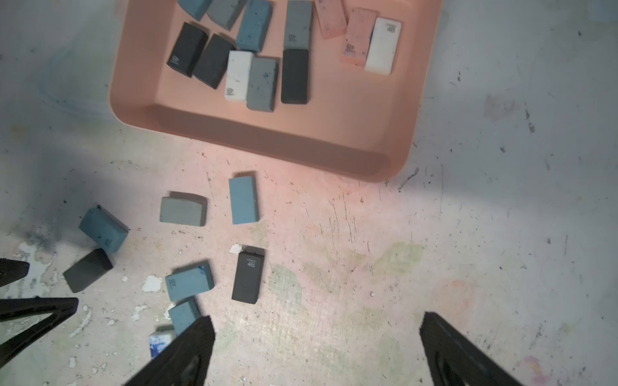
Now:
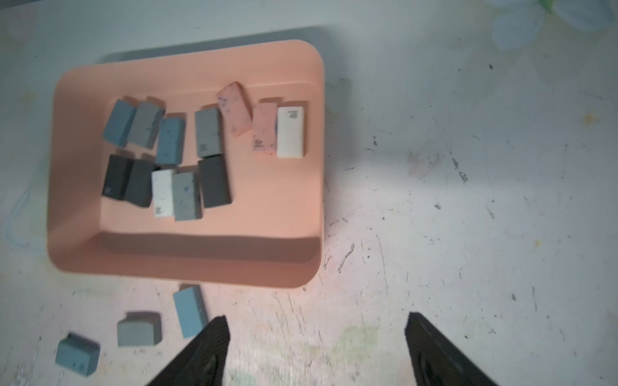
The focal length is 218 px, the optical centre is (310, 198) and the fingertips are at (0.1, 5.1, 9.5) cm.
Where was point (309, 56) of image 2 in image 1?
out of view
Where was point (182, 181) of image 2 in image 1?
[263, 67]
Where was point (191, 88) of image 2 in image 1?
out of view
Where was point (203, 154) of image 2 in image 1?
[290, 45]
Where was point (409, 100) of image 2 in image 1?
[499, 46]
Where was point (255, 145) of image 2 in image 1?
[346, 49]
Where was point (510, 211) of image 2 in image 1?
[565, 166]
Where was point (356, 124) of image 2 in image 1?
[445, 56]
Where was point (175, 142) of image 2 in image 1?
[261, 26]
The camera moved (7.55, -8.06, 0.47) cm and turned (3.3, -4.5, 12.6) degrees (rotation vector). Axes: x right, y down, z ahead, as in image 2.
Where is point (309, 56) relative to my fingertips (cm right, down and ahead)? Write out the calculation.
In image 1: out of view, so can't triangulate
Depth ~ 19.7 cm
Right of the camera ~ -0.1 cm
Down from the camera ~ -12.1 cm
From the fingertips = (right, down, depth) - fingertips = (-0.1, -12.1, 19.7) - (0.1, 5.1, 9.5) = (-0.2, -17.2, 10.2) cm
Is that point where the fingertips would close? no
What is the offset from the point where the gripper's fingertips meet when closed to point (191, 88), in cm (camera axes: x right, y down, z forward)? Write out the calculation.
In image 1: out of view, so can't triangulate
Depth ~ 23.3 cm
Right of the camera ~ -12.8 cm
Down from the camera ~ -11.1 cm
From the fingertips = (right, down, depth) - fingertips = (-12.8, -11.1, 23.3) - (0.1, 5.1, 9.5) = (-12.9, -16.2, 13.8) cm
Is that point where the fingertips would close? no
